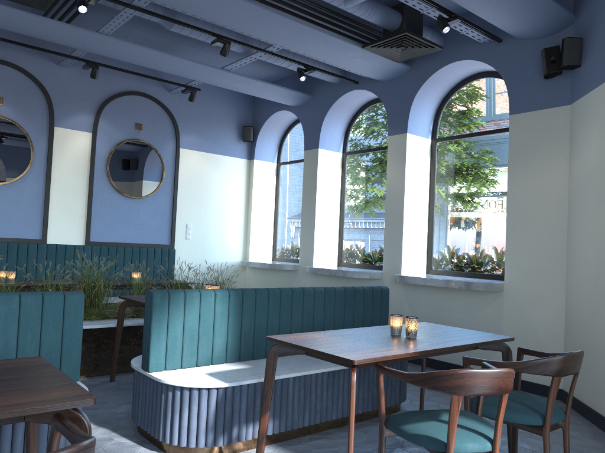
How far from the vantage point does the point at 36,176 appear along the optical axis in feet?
21.9

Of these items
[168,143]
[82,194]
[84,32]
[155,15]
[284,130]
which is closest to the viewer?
[155,15]

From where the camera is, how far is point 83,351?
15.3ft

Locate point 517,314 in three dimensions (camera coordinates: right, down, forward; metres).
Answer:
(2.07, 0.85, 5.06)

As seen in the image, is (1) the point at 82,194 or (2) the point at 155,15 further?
(1) the point at 82,194

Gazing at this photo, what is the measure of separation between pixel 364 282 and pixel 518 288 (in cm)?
204

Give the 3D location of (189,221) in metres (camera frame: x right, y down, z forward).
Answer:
(-1.73, -0.08, 8.07)

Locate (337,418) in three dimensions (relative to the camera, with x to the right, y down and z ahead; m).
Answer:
(0.24, 1.36, 3.69)

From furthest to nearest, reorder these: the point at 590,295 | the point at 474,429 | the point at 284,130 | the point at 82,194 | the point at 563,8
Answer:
the point at 284,130
the point at 82,194
the point at 563,8
the point at 590,295
the point at 474,429

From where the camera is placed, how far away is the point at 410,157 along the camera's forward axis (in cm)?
628

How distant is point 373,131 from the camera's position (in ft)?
24.1

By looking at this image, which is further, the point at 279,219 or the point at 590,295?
the point at 279,219

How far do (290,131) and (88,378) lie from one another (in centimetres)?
536

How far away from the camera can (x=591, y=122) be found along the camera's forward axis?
14.3 feet

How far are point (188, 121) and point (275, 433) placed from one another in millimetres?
5776

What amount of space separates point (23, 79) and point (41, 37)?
4.00 ft

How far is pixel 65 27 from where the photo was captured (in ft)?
18.0

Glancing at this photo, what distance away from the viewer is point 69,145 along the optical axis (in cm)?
695

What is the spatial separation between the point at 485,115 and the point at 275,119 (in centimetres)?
362

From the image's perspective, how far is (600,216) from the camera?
162 inches

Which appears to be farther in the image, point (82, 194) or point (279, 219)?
point (279, 219)

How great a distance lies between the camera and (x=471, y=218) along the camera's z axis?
607 cm

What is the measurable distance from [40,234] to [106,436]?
419 cm
